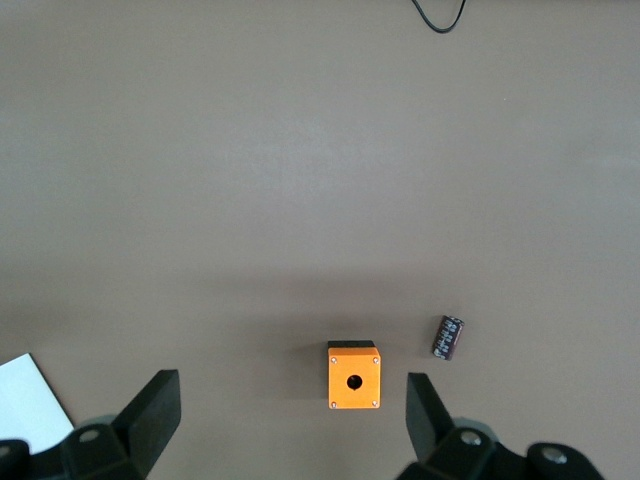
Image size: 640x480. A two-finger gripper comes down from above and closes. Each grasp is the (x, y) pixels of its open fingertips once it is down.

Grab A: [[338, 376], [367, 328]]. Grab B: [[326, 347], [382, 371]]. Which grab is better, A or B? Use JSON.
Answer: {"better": "B", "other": "finger_hits_object"}

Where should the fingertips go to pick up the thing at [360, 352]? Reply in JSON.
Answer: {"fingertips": [[321, 372], [383, 371]]}

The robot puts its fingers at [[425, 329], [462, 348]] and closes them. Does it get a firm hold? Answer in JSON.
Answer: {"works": true}

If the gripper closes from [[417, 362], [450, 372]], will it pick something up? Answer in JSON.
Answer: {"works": false, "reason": "misses"}

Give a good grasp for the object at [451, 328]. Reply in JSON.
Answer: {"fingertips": [[441, 361], [454, 310]]}

